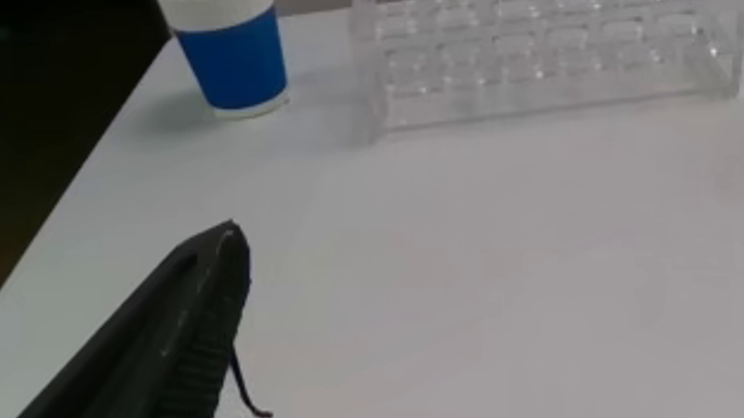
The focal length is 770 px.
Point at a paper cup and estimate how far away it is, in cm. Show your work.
Pixel: (222, 22)
Opposite edges: (183, 50), (276, 30)
Apparent size = √((276 - 183)² + (50 - 30)²) = 95 px
True size ≈ 6.3 cm
Depth = focal length × true size / apparent size = 770 × 6.3 / 95 = 51.1 cm
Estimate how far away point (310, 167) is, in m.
0.481
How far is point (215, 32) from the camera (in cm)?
49.5
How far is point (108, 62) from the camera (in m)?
2.651
